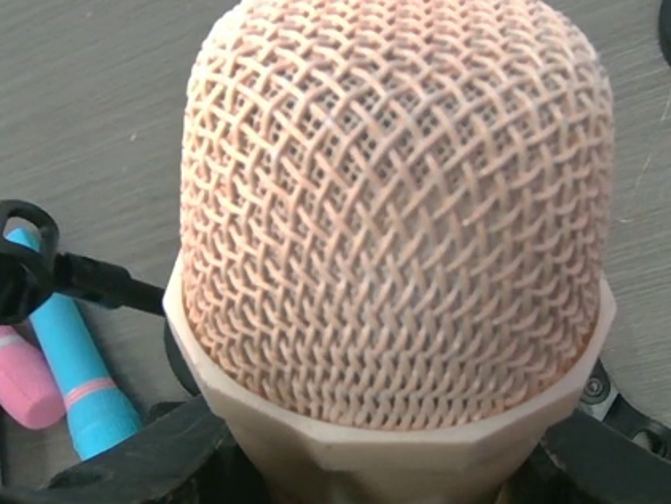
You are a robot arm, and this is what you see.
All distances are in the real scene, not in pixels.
Any idea how far point (x=203, y=136) is from point (x=276, y=47)?
Answer: Looks like 0.5 inches.
I'd like the distance from the camera to point (x=276, y=47).
Answer: Estimated at 2.6 inches.
Point (x=469, y=80) — depth?
Answer: That's 2.5 inches.
closer to camera: point (x=182, y=391) or point (x=322, y=181)?
Answer: Point (x=322, y=181) is closer to the camera.
